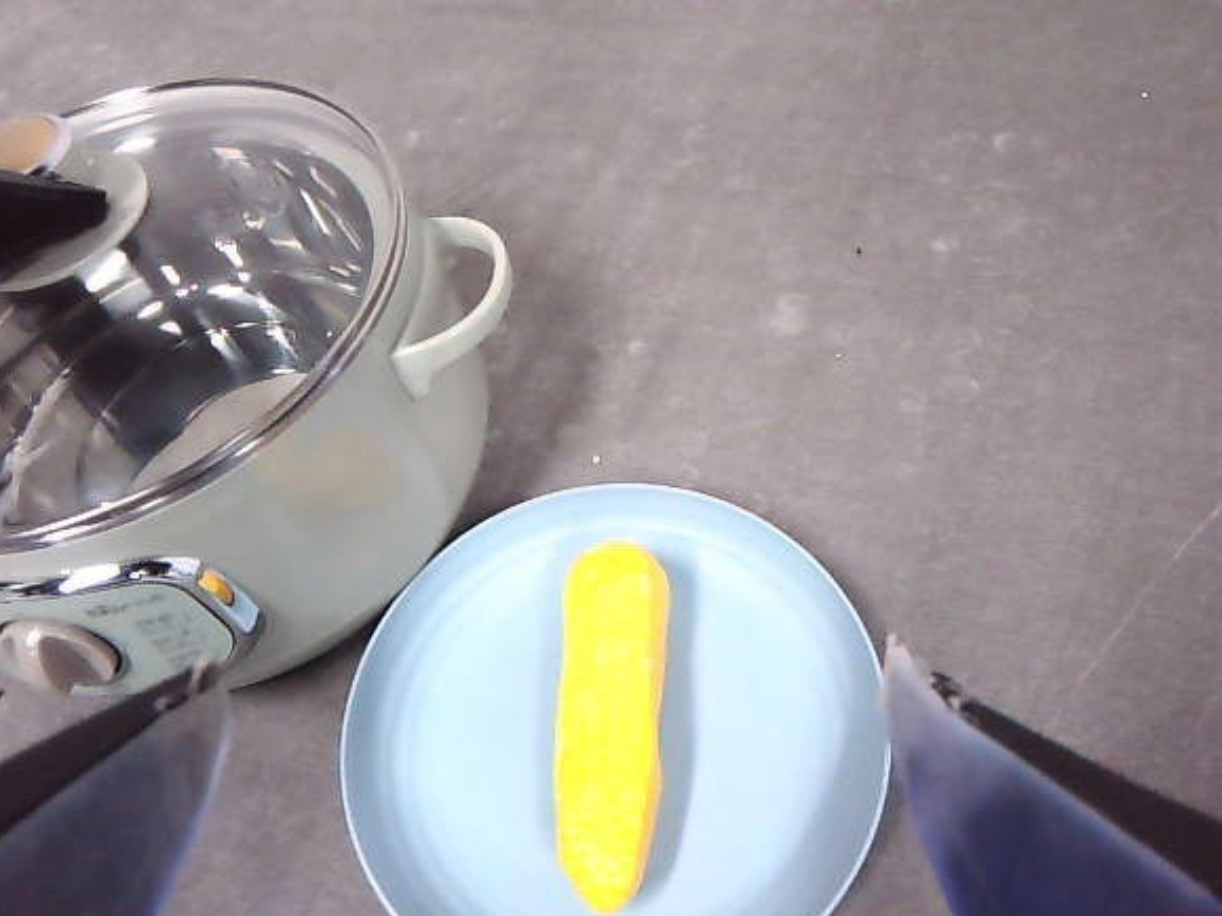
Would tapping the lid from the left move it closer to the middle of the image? Yes.
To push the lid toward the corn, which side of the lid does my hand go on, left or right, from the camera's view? Left.
